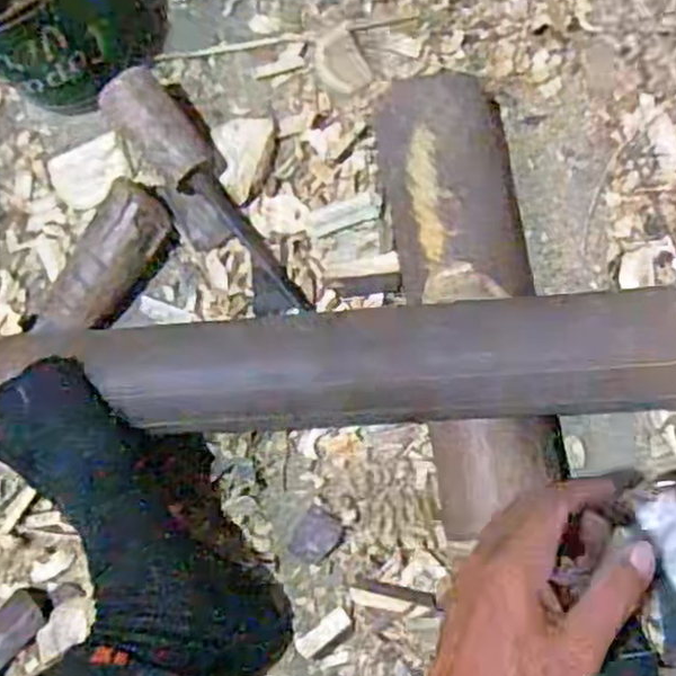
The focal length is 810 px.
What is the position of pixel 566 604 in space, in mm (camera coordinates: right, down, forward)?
(110, 128, 376)

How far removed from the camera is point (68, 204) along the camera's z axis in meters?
0.620

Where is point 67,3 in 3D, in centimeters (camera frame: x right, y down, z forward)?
(-17.1, -21.2, 55.2)

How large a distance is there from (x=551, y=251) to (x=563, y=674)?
0.287 metres

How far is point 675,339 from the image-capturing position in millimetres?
433

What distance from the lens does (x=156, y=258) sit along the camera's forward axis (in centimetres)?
59.2

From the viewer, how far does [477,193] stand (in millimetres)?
518

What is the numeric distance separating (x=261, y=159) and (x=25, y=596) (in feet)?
1.162

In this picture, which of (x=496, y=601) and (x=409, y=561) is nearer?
(x=496, y=601)

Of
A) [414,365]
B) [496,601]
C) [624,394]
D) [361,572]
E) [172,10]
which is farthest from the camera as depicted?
[172,10]

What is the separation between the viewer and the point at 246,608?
1.834 feet

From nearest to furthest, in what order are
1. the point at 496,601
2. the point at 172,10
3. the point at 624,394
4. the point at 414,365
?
the point at 496,601 < the point at 624,394 < the point at 414,365 < the point at 172,10

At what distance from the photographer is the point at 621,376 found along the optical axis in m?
0.447

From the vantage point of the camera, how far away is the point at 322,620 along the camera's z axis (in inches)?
21.77

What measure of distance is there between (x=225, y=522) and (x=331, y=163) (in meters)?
0.258

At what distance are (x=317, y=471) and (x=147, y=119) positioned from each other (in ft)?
0.861

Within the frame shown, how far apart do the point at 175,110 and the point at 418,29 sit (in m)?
0.176

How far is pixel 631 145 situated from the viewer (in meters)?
0.542

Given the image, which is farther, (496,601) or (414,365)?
(414,365)

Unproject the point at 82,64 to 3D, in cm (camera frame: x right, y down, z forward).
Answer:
(-16.7, -17.9, 56.7)

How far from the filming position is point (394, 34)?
580 mm

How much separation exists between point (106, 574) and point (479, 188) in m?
0.340

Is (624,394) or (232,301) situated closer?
(624,394)
